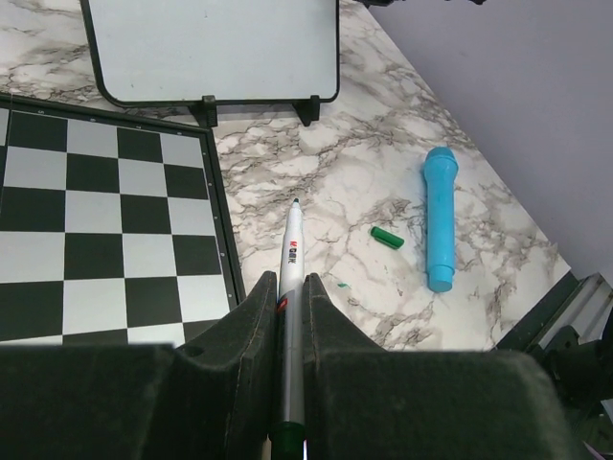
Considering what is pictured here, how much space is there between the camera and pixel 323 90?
485 mm

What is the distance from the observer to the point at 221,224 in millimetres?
319

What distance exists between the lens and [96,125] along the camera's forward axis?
12.19 inches

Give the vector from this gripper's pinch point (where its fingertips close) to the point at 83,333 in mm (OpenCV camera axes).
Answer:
(-132, 42, 79)

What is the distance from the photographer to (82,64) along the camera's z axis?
0.362 metres

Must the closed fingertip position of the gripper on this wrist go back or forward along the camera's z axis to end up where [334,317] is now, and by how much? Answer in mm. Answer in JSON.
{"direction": "back", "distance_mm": 49}

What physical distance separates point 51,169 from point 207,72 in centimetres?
17.8

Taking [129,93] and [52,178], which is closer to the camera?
[52,178]

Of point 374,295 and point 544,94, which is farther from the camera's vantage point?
point 544,94

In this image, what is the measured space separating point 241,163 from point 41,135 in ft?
0.574

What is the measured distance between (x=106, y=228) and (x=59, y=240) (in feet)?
0.098

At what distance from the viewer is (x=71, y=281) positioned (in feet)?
0.785

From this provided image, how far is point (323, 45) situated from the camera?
1.535 feet

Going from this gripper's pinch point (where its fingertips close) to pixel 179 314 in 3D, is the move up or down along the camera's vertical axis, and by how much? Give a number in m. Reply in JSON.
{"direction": "down", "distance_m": 0.037}

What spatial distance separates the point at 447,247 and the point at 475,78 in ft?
1.516

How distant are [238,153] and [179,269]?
0.167 metres

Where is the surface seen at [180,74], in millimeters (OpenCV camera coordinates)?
(-124, -154, 358)

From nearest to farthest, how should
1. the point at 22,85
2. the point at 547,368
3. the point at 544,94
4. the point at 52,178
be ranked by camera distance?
the point at 52,178
the point at 22,85
the point at 547,368
the point at 544,94

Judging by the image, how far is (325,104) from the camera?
1.757 ft

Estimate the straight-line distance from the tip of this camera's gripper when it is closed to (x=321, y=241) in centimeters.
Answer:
24.7

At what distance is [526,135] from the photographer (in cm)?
69.4

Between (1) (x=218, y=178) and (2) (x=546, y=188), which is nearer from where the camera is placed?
(1) (x=218, y=178)

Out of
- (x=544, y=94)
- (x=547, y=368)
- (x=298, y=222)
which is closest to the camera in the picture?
(x=298, y=222)

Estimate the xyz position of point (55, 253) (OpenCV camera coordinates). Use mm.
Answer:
(-166, 12, 243)

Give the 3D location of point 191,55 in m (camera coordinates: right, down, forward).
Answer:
(-0.114, -0.174, 0.361)

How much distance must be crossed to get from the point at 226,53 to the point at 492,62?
1.832ft

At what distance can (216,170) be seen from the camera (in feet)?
1.134
